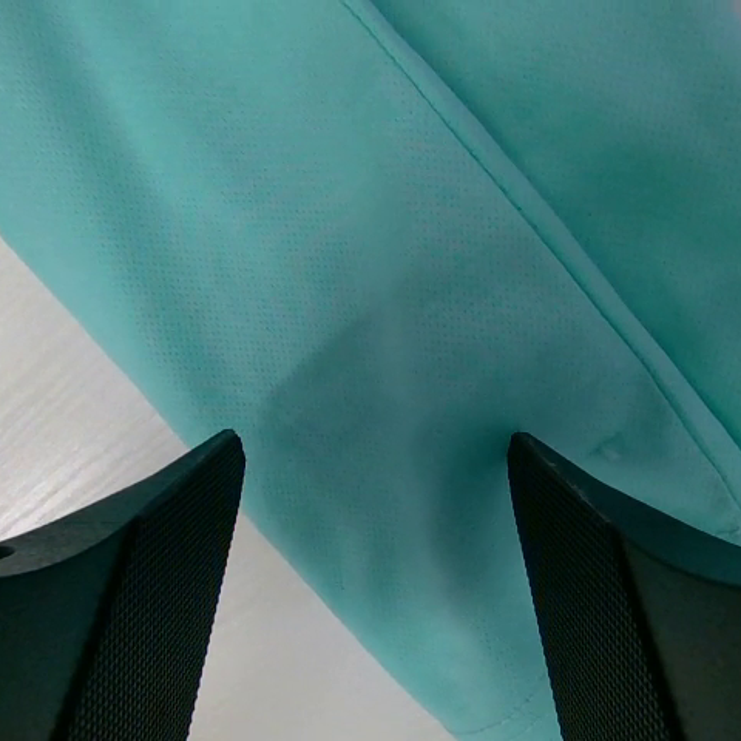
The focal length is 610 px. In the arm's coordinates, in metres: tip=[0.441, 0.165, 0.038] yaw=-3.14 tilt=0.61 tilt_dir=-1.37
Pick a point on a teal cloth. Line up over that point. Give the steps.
Teal cloth: pixel (389, 235)
Going straight down, the gripper lands at: (378, 427)
Offset right in the image ≈ 0.002 m
Offset up in the image ≈ 0.050 m
Image right, in the arm's axes = (cos(yaw), sin(yaw)) = (cos(-3.14), sin(-3.14)) = (-1.000, -0.002)
Image up, in the arm's axes = (-sin(yaw), cos(yaw)) = (0.002, -1.000)
Move = offset right · image right + offset up · image up = 0.002 · (-1.000, -0.002) + 0.050 · (0.002, -1.000) = (-0.002, -0.050) m
Target = tip + move = (0.441, 0.165) + (-0.002, -0.050) = (0.439, 0.115) m
Length of the move = √((-0.002)² + (-0.050)²) = 0.050 m
Already lined up (within 0.02 m)? 0.050 ≥ 0.02, so no
